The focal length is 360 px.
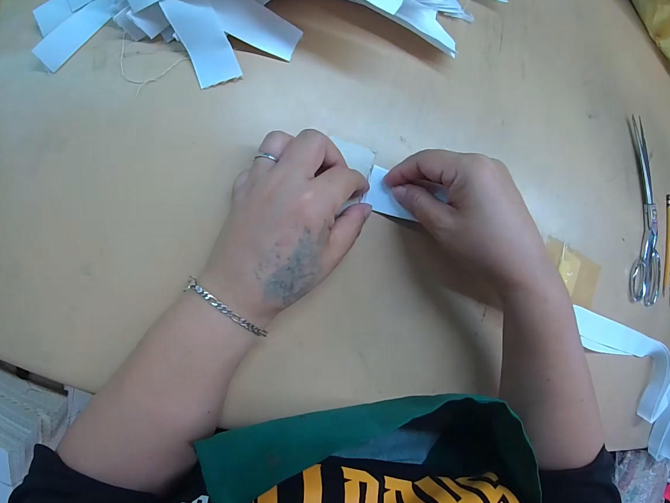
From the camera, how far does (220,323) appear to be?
189 millimetres

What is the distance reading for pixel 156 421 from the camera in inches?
6.72

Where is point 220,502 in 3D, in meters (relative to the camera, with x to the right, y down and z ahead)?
(-0.052, 0.117, 0.131)

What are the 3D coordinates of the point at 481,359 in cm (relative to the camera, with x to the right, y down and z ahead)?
(12.9, 9.0, 28.3)

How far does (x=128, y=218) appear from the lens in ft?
0.709

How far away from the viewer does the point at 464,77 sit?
27.1cm

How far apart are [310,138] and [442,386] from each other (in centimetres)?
21.3

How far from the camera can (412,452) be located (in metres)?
0.262

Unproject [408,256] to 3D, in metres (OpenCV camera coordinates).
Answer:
(0.056, 0.003, 0.267)

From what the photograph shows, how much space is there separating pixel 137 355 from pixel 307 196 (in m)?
0.141

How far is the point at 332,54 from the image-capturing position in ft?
0.798

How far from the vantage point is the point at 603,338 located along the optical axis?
323 millimetres

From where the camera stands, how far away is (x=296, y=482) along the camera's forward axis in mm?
169

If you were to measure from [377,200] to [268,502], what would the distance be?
0.205 m

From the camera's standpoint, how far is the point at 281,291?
0.193 m
